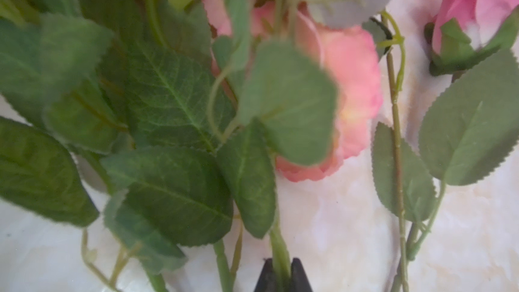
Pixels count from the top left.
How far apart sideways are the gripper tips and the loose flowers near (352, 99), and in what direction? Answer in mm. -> 24 mm right.
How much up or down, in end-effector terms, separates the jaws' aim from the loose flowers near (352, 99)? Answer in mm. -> 72 mm up.
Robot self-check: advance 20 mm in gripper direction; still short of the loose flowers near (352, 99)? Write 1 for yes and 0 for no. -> 0
